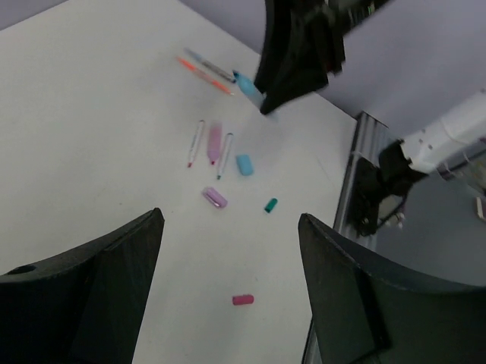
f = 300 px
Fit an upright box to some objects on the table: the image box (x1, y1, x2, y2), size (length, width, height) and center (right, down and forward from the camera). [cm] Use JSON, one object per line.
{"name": "purple eraser", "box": [202, 187, 228, 209], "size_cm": [4.3, 1.5, 1.8], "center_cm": [-4.9, 2.9, 50.3]}
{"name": "blue eraser", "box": [235, 154, 254, 176], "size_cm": [4.3, 2.3, 1.6], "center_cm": [0.1, -3.0, 56.5]}

